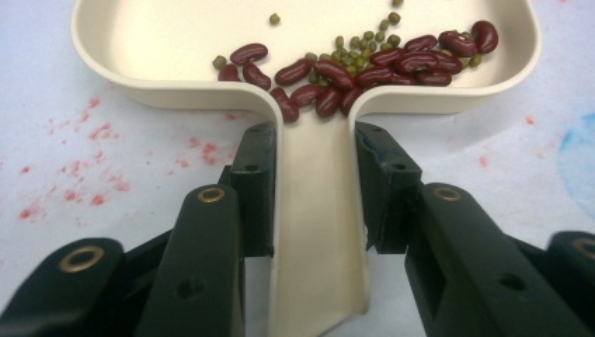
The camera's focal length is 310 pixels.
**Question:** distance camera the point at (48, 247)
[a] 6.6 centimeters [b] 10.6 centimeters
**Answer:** [b]

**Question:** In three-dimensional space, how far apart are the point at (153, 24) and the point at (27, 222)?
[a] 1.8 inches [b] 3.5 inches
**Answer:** [b]

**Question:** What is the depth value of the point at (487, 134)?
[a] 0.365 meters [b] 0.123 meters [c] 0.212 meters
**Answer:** [b]

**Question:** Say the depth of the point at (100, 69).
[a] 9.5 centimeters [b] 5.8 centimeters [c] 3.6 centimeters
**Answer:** [a]

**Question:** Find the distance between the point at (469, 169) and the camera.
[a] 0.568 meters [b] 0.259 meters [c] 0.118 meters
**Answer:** [c]

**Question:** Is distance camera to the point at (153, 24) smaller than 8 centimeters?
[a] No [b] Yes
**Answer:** [a]

